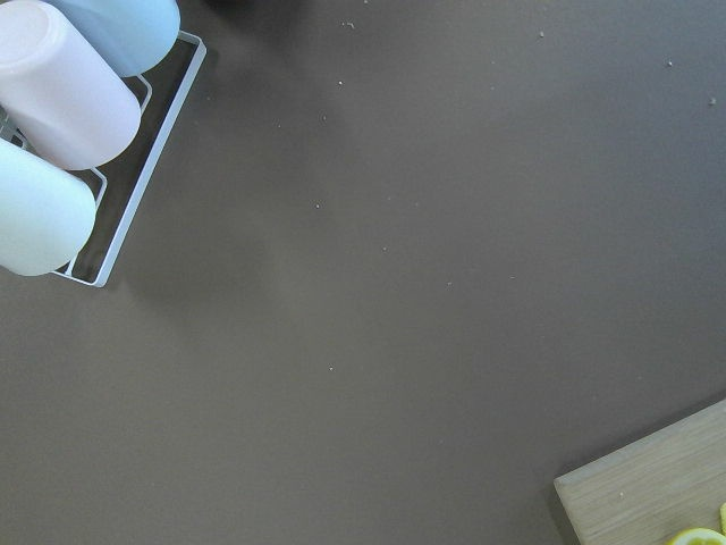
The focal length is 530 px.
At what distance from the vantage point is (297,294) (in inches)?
16.98

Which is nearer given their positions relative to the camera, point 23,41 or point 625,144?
point 23,41

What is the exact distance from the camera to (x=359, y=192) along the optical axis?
445mm

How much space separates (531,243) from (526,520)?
0.708 feet

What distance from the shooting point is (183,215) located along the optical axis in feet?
1.456

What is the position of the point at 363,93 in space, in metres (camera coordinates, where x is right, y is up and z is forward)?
(0.000, 0.159, 0.460)

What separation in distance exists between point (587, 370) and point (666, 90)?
0.255 m

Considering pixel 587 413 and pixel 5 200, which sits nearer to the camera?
pixel 5 200

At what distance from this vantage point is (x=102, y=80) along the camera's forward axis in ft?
1.068

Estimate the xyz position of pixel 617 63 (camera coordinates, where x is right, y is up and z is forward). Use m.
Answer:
(0.223, 0.187, 0.462)

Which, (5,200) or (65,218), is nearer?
(5,200)

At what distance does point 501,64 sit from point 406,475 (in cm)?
35.5

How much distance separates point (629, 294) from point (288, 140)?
310 mm

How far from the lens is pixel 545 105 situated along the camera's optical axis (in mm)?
456

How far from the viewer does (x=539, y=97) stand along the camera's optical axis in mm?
458

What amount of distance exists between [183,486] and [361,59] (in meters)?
0.383

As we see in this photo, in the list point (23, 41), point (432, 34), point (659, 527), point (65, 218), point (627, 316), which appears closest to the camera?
point (23, 41)

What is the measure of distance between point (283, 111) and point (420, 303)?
8.02 inches

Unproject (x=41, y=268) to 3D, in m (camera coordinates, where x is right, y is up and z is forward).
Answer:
(-0.206, 0.005, 0.336)

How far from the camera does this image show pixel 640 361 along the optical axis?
41.9cm

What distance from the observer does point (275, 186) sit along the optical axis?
0.447 m

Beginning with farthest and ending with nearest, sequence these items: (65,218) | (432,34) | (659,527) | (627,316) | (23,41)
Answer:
(432,34)
(627,316)
(659,527)
(65,218)
(23,41)

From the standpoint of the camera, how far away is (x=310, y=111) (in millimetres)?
458
